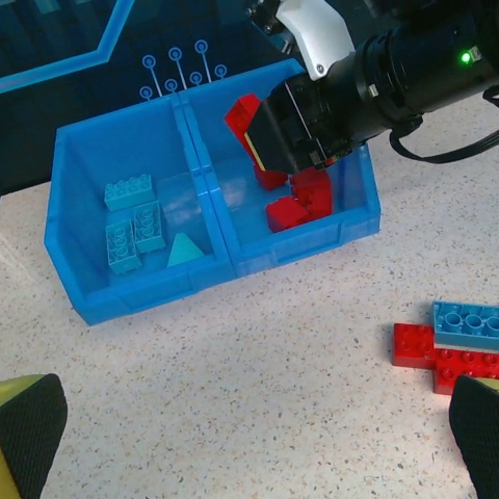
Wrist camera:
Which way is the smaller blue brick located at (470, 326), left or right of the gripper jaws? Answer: For alignment with the smaller blue brick located at (470, 326), the direction of travel is right.
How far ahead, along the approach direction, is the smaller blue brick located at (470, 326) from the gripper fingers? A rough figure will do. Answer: Along where the gripper points, the separation between its tips and the smaller blue brick located at (470, 326) is 20 cm.
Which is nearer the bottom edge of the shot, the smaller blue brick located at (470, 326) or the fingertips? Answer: The fingertips are nearer the bottom of the shot than the smaller blue brick located at (470, 326).
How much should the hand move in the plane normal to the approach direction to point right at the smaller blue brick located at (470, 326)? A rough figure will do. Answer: The sideways and vertical offset from the gripper's axis to the smaller blue brick located at (470, 326) is 18 cm to the right and 14 cm down.
